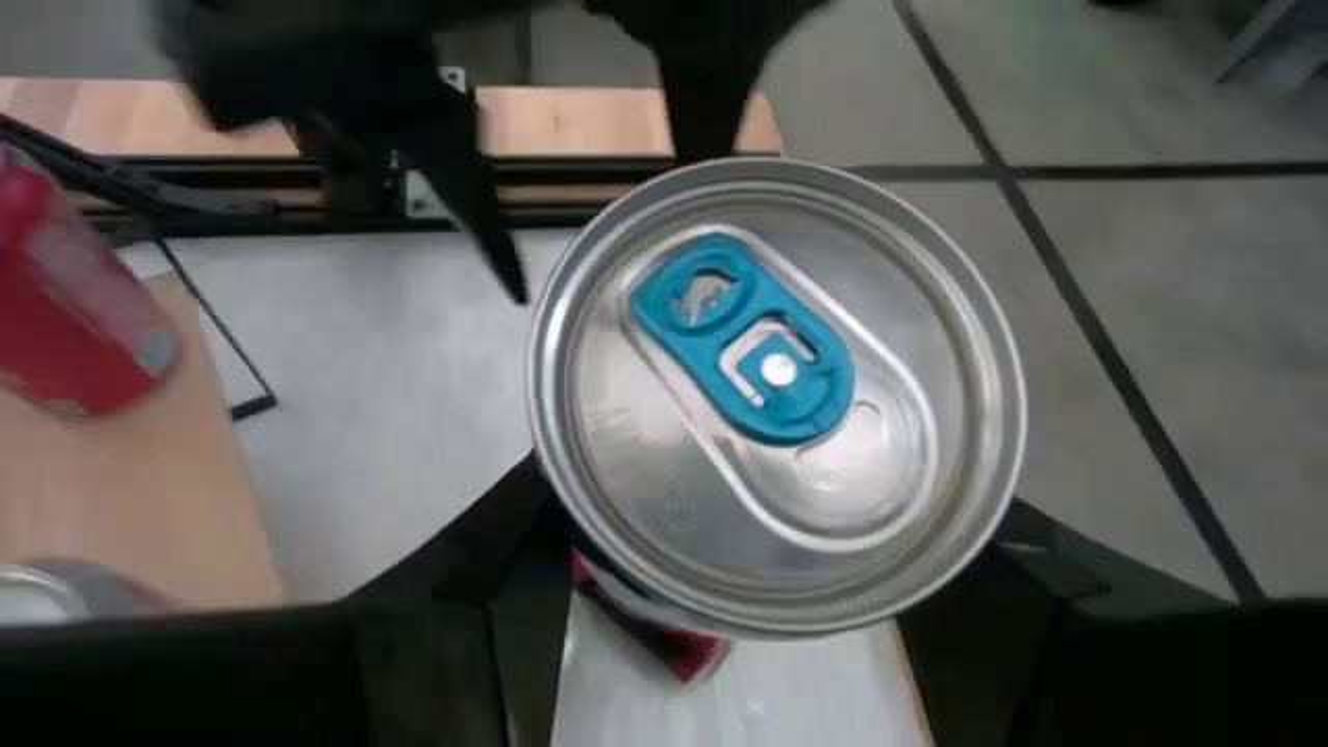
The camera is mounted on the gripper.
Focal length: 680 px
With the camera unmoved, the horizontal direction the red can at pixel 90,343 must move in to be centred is right.
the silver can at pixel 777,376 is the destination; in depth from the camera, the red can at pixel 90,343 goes closer
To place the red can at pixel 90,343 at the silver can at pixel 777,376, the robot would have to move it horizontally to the right in the image.
